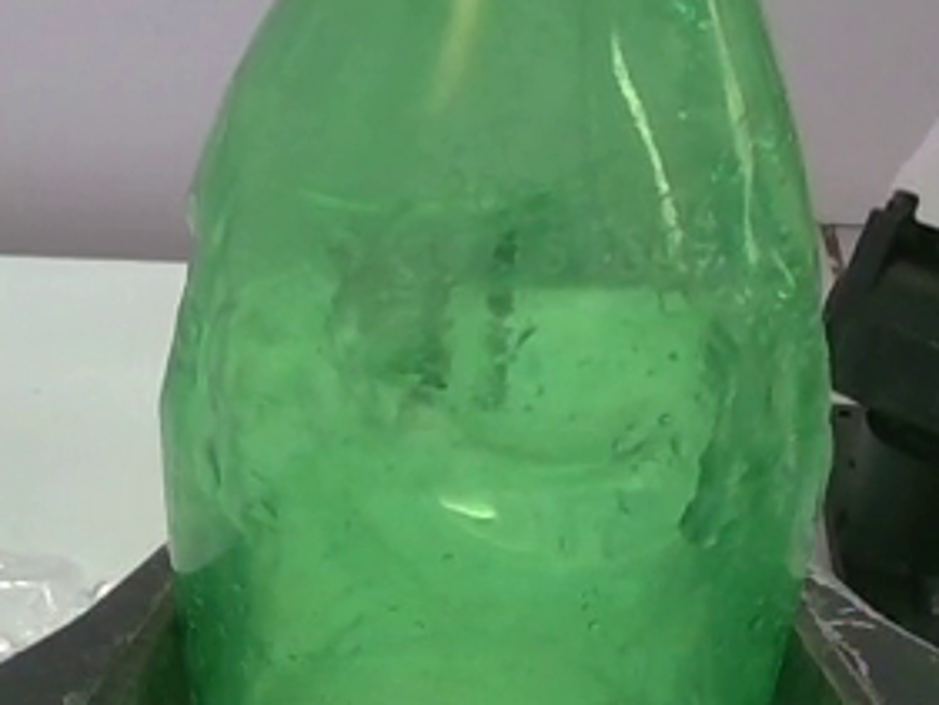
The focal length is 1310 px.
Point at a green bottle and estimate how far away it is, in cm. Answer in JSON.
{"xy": [499, 402], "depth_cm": 9.4}
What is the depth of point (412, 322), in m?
0.093
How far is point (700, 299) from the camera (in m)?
0.095
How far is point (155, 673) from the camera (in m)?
0.101
